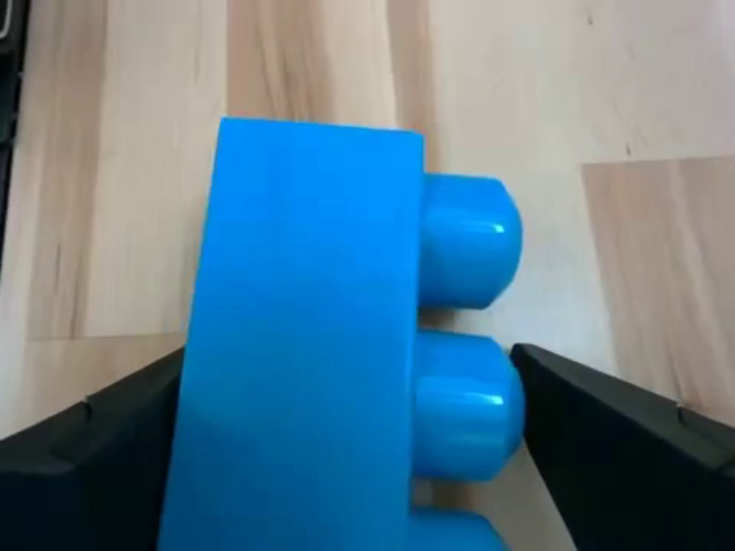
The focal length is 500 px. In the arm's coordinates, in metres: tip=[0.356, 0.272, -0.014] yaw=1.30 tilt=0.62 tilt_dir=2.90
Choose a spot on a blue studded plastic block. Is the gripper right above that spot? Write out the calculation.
Blue studded plastic block: at (336, 337)
Where the gripper would land: (366, 362)
Error right in the picture ≈ -0.008 m
Error up in the picture ≈ 0.001 m
Picture right, in the arm's axes = (cos(yaw), sin(yaw)) = (cos(1.30), sin(1.30)) = (0.267, 0.964)
Picture up, in the arm's axes = (-sin(yaw), cos(yaw)) = (-0.964, 0.267)
Move = error right × picture right + error up × picture up = -0.008 × (0.267, 0.964) + 0.001 × (-0.964, 0.267) = (-0.003, -0.007) m
New position = tip + move = (0.356, 0.272) + (-0.003, -0.007) = (0.353, 0.265) m
Length of the move = √((-0.003)² + (-0.007)²) = 0.008 m
Lined up (within 0.02 m)? 0.008 < 0.02, so yes
